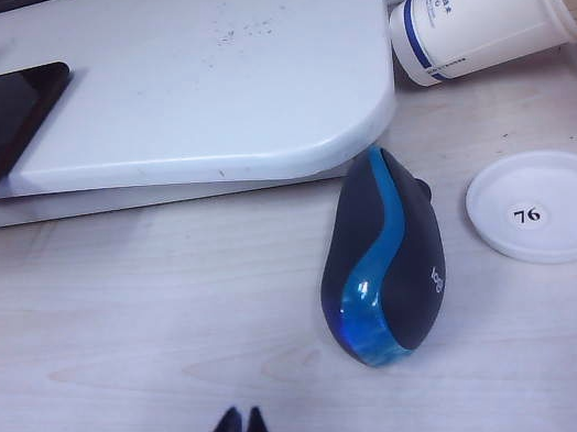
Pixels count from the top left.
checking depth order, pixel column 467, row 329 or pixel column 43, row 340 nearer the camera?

pixel column 467, row 329

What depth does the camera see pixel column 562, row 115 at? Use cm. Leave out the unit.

27.7

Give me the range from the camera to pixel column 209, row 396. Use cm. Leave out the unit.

22.6

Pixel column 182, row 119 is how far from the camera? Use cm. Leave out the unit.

28.0

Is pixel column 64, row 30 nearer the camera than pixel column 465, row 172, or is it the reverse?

pixel column 465, row 172

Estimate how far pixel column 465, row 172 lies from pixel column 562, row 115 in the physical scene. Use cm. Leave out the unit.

6.5

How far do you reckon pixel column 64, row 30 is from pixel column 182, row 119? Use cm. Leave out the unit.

21.0

